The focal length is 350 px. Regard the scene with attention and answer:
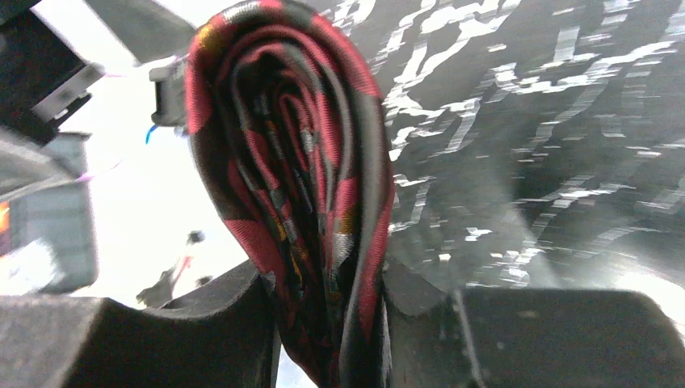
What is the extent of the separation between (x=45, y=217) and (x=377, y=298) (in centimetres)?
234.3

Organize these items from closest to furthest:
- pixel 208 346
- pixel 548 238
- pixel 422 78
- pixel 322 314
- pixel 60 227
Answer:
pixel 208 346 < pixel 322 314 < pixel 548 238 < pixel 422 78 < pixel 60 227

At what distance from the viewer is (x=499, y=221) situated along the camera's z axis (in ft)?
0.771

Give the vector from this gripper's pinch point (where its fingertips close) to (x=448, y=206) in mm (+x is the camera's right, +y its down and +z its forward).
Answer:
(88, -11, 117)

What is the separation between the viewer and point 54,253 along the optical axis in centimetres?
174.0

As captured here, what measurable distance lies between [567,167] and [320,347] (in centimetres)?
17.8

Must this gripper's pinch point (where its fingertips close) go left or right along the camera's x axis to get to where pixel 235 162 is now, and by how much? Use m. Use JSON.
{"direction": "left", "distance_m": 0.019}

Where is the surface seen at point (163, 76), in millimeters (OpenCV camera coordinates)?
(-188, -127, 364)

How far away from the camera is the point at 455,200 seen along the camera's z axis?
0.857 feet

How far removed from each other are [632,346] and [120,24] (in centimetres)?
25.4

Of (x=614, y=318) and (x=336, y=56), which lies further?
(x=336, y=56)

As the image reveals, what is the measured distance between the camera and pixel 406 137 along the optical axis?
0.294 metres

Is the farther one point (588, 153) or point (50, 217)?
point (50, 217)

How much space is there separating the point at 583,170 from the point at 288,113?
0.591 ft

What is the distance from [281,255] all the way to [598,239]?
0.183 metres

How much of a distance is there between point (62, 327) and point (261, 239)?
0.189ft

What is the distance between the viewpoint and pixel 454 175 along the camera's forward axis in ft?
0.855

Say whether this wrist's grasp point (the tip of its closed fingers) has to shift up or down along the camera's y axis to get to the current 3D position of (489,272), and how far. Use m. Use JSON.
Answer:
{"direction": "down", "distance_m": 0.035}

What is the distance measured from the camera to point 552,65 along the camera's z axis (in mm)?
202

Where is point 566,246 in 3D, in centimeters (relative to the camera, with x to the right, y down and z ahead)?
(13.1, 2.9, 20.3)

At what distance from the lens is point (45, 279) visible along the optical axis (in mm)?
1658

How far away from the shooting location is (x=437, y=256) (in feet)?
0.910

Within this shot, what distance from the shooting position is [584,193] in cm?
19.4

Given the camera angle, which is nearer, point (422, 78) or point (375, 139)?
point (375, 139)

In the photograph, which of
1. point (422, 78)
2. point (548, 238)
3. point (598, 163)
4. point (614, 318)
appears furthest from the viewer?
point (422, 78)

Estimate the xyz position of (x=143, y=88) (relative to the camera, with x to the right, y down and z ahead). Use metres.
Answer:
(-0.222, -0.121, 0.386)

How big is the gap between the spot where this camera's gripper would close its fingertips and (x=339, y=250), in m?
0.062
